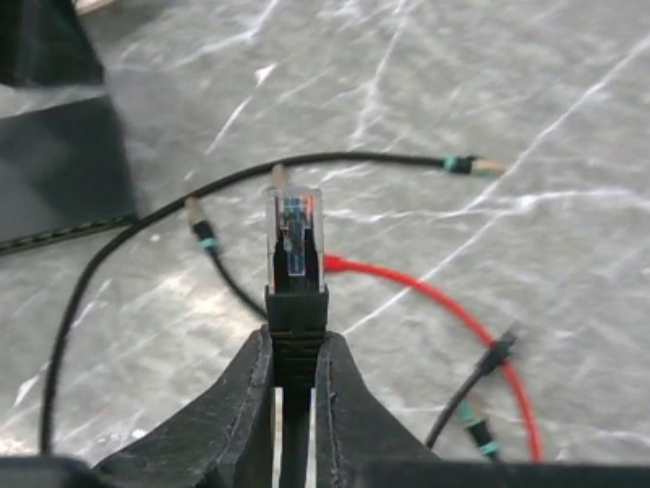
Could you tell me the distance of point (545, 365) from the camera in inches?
17.78

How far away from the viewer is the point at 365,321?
460mm

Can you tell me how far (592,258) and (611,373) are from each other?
0.282 feet

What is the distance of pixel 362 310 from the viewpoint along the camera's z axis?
0.462 metres

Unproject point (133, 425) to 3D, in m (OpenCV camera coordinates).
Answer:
(-0.132, 0.125, 0.434)

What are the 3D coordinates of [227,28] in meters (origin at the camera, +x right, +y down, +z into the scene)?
(-0.081, -0.180, 0.539)

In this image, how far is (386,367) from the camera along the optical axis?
44.9 cm

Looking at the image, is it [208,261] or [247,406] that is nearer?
[247,406]

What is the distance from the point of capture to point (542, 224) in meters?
0.487

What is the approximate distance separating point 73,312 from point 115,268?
0.043m

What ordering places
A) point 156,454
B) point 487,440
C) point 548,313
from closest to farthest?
point 156,454 < point 487,440 < point 548,313

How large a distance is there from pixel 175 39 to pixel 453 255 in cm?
28.8

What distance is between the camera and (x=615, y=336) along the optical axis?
1.506 feet

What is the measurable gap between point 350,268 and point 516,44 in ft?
0.791

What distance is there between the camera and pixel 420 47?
536 mm

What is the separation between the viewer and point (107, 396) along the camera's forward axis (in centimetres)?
44.0

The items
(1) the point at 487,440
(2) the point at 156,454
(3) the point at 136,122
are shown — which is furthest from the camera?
(3) the point at 136,122

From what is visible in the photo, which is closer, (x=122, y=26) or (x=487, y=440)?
(x=487, y=440)

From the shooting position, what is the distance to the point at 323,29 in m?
0.540

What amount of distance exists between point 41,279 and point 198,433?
1.400 ft

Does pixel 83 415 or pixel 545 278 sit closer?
pixel 83 415

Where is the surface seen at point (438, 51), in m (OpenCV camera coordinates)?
(0.094, -0.159, 0.535)

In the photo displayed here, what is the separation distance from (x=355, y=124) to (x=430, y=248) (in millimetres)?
117
